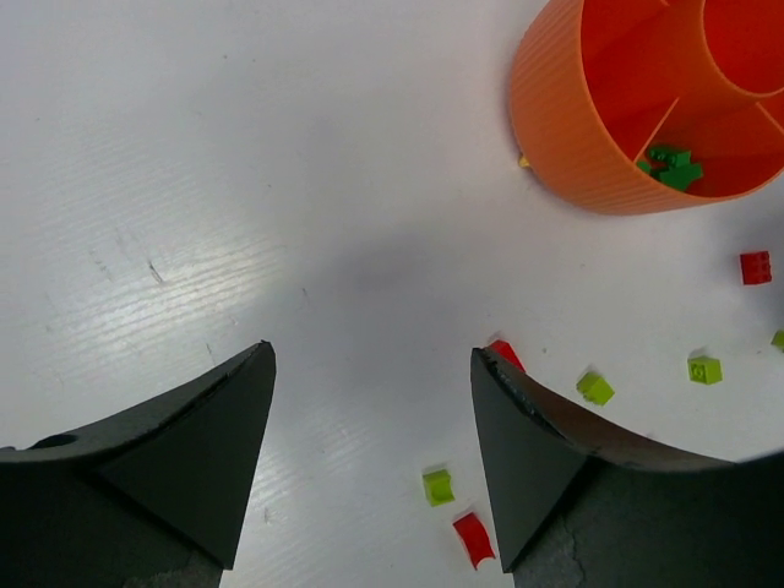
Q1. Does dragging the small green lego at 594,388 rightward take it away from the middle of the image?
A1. yes

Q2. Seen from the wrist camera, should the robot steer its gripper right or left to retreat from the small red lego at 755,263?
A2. left

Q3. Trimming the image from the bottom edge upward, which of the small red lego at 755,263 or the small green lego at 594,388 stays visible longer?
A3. the small red lego

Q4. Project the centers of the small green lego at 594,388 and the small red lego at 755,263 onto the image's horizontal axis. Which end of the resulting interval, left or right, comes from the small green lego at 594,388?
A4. left

